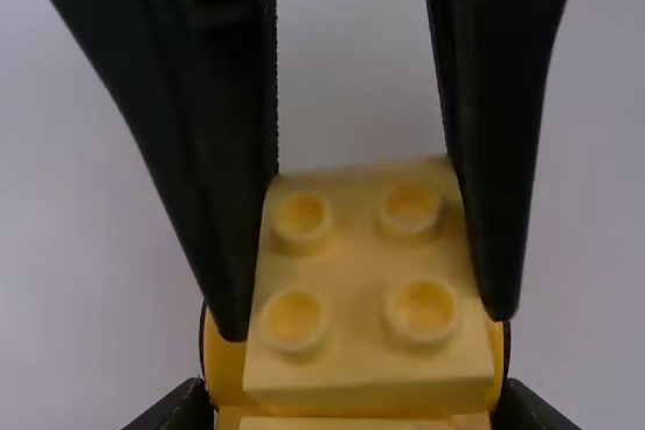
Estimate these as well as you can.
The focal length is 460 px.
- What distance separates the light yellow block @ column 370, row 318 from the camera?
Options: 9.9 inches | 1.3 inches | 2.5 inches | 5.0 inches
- 2.5 inches
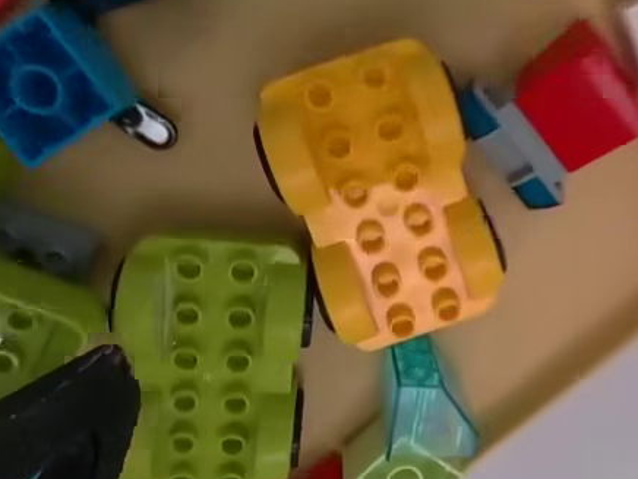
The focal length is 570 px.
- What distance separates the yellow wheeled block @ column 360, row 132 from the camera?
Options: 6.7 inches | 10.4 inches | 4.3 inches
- 6.7 inches
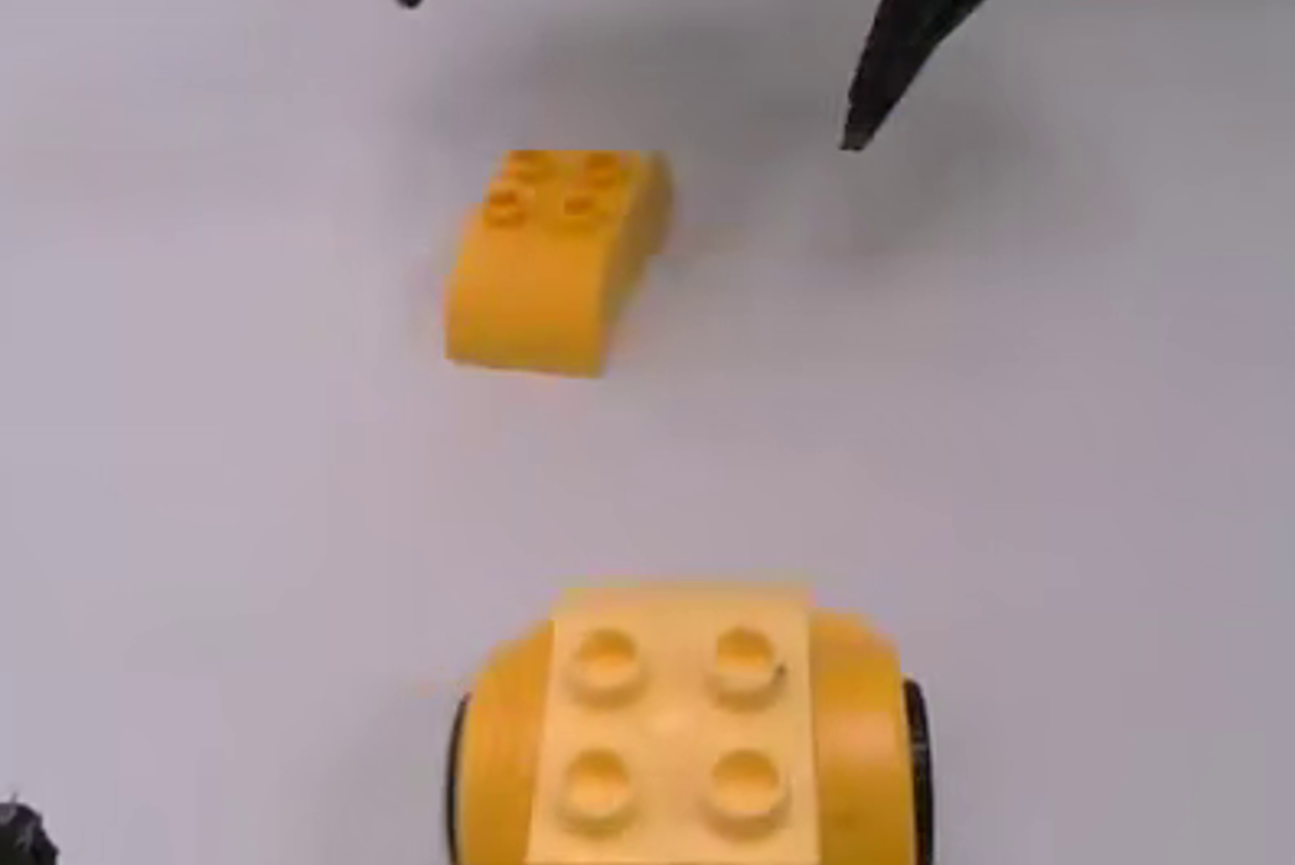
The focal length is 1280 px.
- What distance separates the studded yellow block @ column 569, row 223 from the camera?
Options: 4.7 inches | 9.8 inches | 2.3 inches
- 9.8 inches
